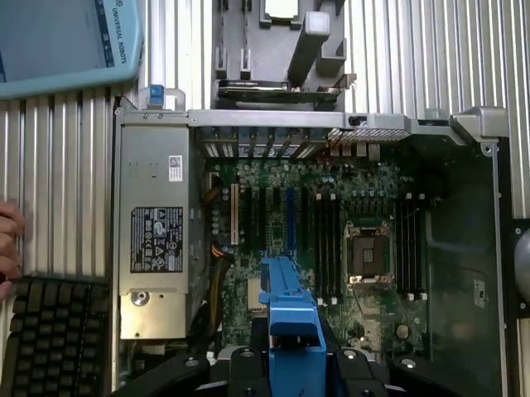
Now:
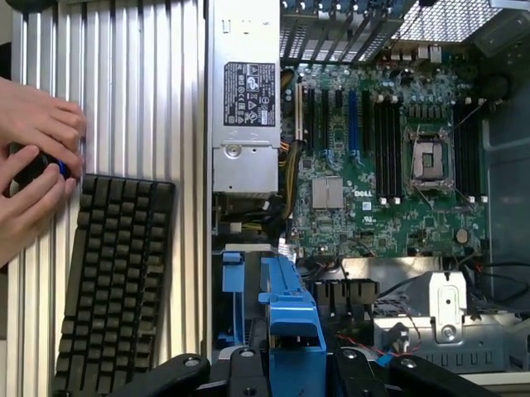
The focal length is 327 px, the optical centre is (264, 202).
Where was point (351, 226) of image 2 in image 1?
hidden
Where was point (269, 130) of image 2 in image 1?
[176, 276]
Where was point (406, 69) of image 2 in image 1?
[346, 164]
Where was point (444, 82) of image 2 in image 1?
[386, 174]
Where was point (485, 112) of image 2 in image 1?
[427, 206]
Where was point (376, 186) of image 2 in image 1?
[315, 283]
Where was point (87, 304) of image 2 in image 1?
out of view
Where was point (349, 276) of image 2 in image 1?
hidden
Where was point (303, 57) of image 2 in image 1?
[240, 155]
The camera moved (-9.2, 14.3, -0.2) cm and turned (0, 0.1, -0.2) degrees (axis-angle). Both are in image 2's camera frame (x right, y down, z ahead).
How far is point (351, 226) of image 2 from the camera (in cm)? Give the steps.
In image 1: hidden, so can't triangulate
Depth ≈ 47.2 cm
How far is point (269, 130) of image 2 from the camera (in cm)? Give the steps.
In image 1: (176, 276)
Lens distortion: small
With the camera's turn undone = (176, 276) rotated by (0, -0.1, 0.2) degrees = (175, 276)
Parallax in y = 276 − 130 = 146 px
Pixels from centre = 276 − 202 = 74 px
Depth = (focal length × move down − pixels from centre × move ahead) / parallax = (327 × 14.3 − 74 × (-0.2)) / 146 = (4676.1 − (-14.8)) / 146 = 4690.9 / 146 = 32.1 cm
